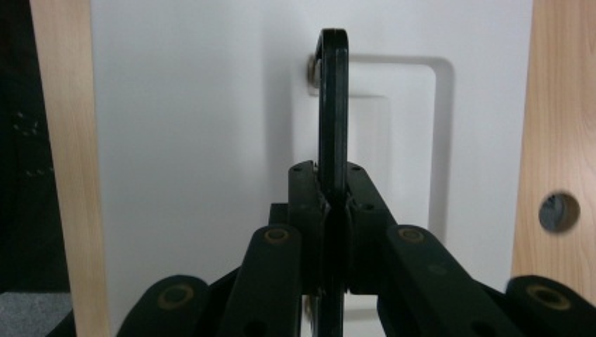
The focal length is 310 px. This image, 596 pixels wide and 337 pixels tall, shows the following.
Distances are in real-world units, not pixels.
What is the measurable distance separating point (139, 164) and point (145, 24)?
0.112 meters

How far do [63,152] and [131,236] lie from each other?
10.9 centimetres

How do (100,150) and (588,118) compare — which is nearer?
(100,150)

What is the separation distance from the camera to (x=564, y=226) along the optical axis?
1.104 feet

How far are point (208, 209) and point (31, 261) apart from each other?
0.249 m

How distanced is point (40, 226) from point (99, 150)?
0.170 meters

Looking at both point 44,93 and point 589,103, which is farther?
point 589,103

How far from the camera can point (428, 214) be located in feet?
0.903

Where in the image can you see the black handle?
(333, 106)

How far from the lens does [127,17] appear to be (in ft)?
0.778

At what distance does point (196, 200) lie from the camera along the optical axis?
0.261m

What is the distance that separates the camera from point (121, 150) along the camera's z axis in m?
0.252

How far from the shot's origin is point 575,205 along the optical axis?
1.103ft

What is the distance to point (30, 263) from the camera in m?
0.344

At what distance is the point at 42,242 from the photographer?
341 mm

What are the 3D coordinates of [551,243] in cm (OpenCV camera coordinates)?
(28.2, 8.4, 33.7)

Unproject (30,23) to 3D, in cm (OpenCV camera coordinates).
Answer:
(-27.3, -14.8, 31.0)
